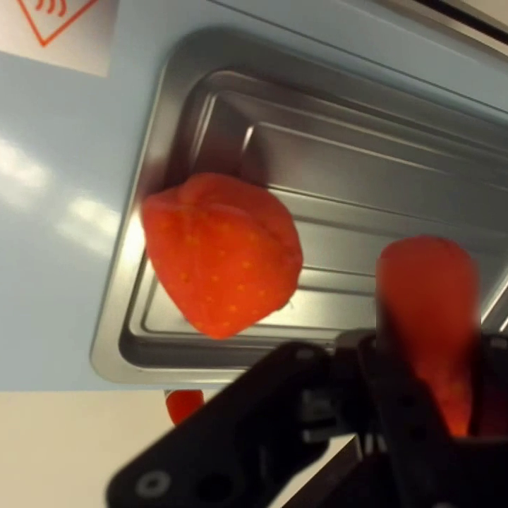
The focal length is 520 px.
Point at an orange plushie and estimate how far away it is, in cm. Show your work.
Location: (220, 233)
Edges: (190, 177), (259, 319)
Apparent span = √((259 - 190)² + (319 - 177)²) = 158 px
Real span ≈ 5.3 cm
Depth = focal length · real span / apparent span = 520 · 5.3 / 158 = 17.4 cm
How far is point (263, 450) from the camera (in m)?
0.100
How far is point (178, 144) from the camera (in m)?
0.174
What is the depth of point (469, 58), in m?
0.200
